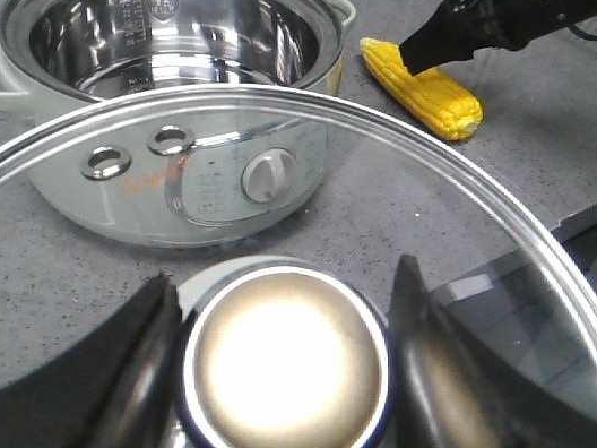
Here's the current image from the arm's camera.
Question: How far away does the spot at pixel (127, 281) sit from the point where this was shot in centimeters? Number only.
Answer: 39.7

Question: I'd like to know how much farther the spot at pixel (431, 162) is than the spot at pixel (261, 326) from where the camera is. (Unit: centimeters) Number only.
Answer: 10.0

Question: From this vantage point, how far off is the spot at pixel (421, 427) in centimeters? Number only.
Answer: 9.6

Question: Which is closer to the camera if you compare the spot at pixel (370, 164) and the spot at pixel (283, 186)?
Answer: spot at pixel (283, 186)

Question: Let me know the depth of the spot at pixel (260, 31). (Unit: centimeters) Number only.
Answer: 49.2

